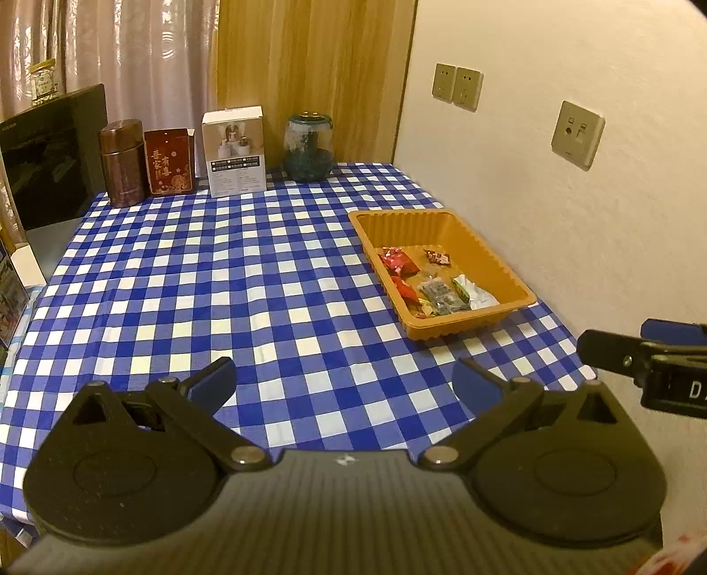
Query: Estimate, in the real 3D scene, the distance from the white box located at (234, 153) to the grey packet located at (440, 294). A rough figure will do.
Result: 514 mm
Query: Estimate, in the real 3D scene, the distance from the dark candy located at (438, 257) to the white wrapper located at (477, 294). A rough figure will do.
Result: 124 mm
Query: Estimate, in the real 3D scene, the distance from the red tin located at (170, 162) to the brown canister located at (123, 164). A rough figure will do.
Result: 117 mm
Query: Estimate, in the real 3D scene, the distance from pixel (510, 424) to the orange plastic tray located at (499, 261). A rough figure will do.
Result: 467 mm
